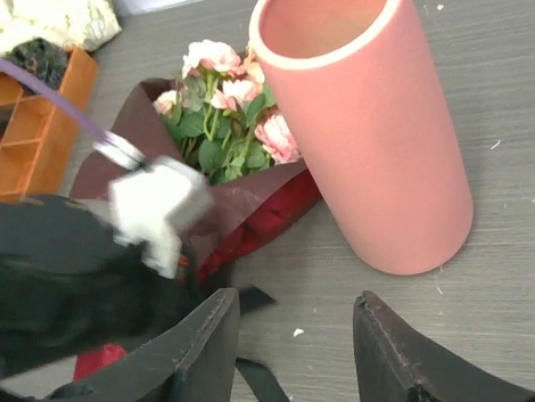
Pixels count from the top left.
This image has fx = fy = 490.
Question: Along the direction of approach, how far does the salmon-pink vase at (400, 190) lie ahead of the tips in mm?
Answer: Roughly 160 mm.

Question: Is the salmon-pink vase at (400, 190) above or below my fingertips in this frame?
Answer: The salmon-pink vase at (400, 190) appears above the fingertips in the frame.

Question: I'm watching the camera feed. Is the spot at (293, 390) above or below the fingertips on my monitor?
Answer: The spot at (293, 390) appears below the fingertips in the picture.

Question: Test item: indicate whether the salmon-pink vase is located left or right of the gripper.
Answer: Easy: right.

